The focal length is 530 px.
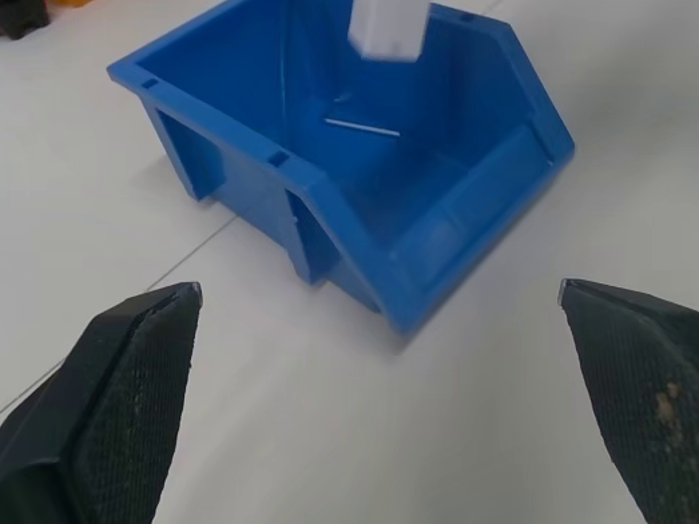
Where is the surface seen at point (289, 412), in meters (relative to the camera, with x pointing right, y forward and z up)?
(-0.024, 0.212, -0.060)

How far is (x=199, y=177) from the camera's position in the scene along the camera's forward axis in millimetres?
279

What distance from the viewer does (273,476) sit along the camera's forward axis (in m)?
0.20

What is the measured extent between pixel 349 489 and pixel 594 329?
0.13 meters

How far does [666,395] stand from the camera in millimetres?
72

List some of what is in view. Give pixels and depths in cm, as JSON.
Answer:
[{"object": "bin", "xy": [314, 189], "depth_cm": 18.0}]

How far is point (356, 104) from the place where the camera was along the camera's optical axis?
1.034ft

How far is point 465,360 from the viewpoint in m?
0.22

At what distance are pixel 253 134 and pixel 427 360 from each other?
115mm

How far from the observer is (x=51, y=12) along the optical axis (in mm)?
495

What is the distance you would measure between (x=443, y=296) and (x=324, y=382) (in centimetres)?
6.5

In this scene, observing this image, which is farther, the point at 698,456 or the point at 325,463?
the point at 325,463

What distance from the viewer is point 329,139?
30.9 centimetres

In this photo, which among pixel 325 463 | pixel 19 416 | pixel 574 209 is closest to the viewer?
pixel 19 416

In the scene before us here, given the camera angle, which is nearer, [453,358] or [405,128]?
[453,358]

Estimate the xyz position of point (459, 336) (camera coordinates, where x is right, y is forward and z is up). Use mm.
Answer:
(46, 224, -31)

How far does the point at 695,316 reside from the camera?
0.08 m
